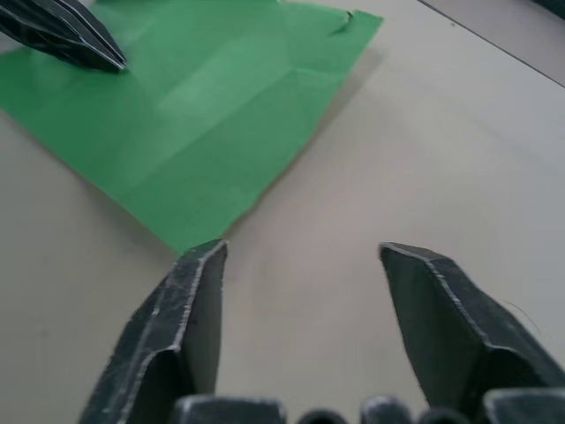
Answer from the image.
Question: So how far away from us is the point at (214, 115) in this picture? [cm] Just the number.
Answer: 17.1

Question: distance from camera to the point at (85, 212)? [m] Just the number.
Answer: 0.157

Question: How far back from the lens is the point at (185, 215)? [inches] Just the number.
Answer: 5.9

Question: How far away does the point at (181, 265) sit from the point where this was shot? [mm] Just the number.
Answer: 76

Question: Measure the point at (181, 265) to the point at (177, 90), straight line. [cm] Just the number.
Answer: 13.1

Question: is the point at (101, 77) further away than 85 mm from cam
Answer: yes

